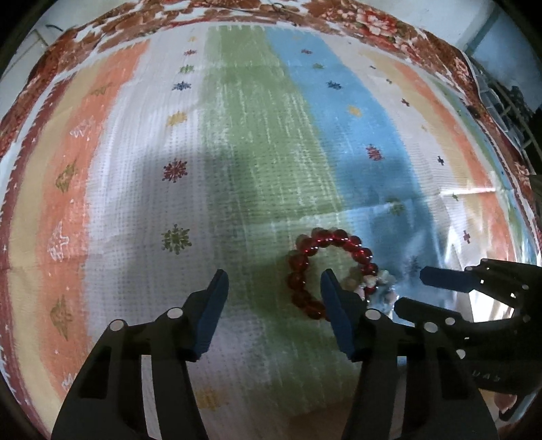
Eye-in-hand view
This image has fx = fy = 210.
> between the spot at pixel (236,356) and the spot at pixel (176,145) which is further from camera
the spot at pixel (176,145)
> Depth estimate for the spot at pixel (420,225), please.
0.176 meters
> How far apart, point to point, are the spot at pixel (414,237) and the spot at pixel (117,227)?
0.262 meters
> If you stretched a string from the spot at pixel (176,145) straight to the spot at pixel (236,356), how long would it be?
0.174 meters
> I need to know: is the spot at pixel (141,99) over 0.08 meters from the camera? Answer yes or no.
yes
> What's the z-distance of the spot at pixel (117,227) from the camera?
0.128 meters
> Range to the spot at pixel (414,237)?
0.170 meters
> What's the distance to the spot at pixel (330,155) from the camera position?
0.181 meters
